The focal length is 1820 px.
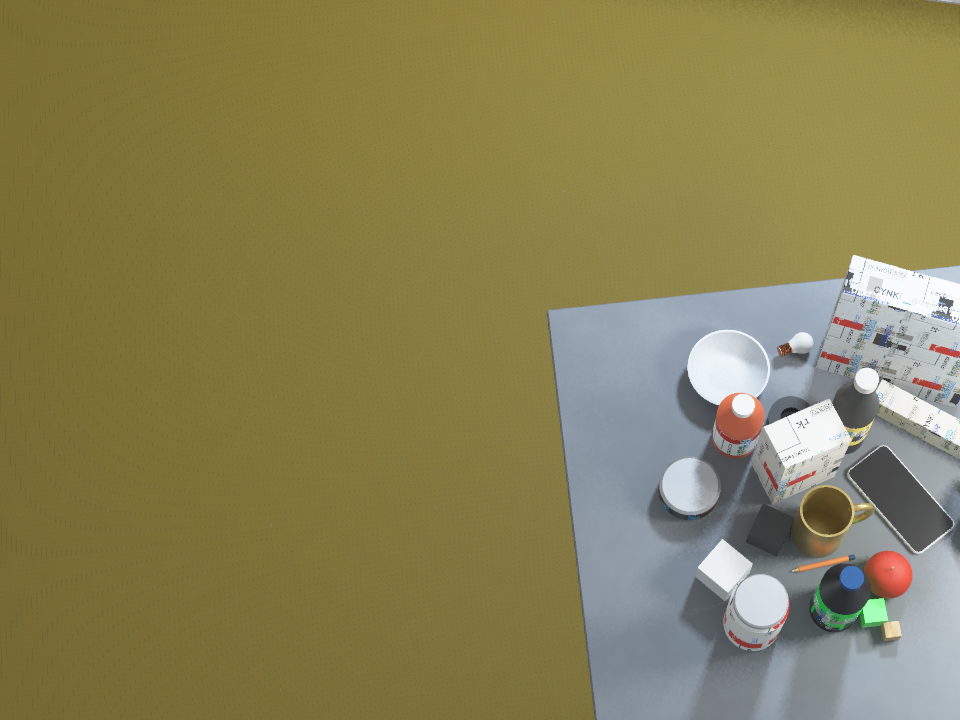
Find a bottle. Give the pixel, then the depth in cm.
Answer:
[840,597], 233.8 cm

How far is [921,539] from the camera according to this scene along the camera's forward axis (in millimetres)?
2501

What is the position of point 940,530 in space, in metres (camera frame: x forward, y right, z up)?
(2.504, 0.634, -0.235)

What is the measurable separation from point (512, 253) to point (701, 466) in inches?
44.33

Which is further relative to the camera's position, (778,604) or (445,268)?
(445,268)

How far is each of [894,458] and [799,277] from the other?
3.343 ft

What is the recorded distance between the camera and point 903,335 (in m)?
2.402

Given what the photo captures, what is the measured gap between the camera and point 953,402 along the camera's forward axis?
8.389 ft

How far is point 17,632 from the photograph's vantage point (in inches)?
131.86

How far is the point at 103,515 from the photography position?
3.420 meters

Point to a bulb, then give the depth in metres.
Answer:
(796,345), 2.591 metres

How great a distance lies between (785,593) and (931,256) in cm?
136.1

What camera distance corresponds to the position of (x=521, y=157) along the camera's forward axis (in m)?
3.637

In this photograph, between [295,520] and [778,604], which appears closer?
[778,604]

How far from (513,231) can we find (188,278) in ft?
2.121

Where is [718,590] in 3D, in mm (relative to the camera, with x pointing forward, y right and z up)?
(2473, 324, -313)

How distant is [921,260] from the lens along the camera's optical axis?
351.7 cm

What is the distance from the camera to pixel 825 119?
3633 mm
